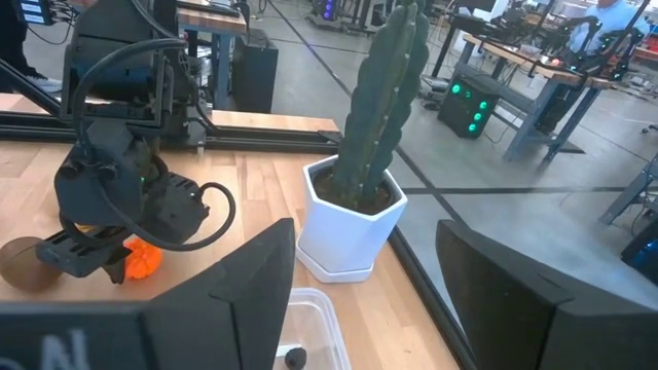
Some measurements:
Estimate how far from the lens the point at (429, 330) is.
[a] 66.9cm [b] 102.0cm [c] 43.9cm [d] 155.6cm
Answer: c
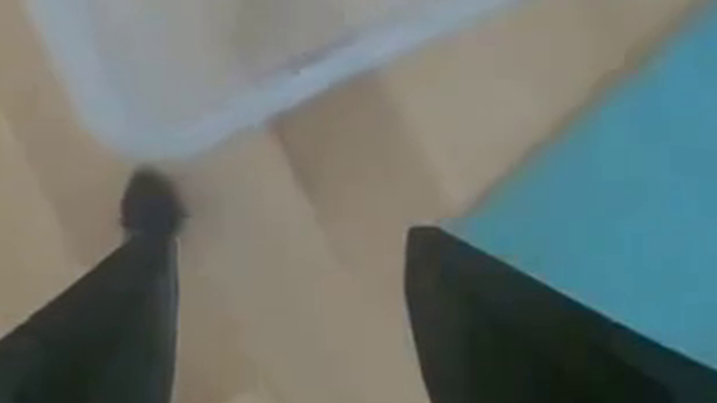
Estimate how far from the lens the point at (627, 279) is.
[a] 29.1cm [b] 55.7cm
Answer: a
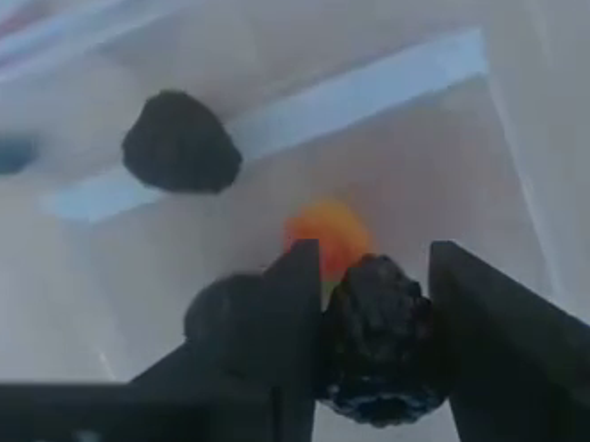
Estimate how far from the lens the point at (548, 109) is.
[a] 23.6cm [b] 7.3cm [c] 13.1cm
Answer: c
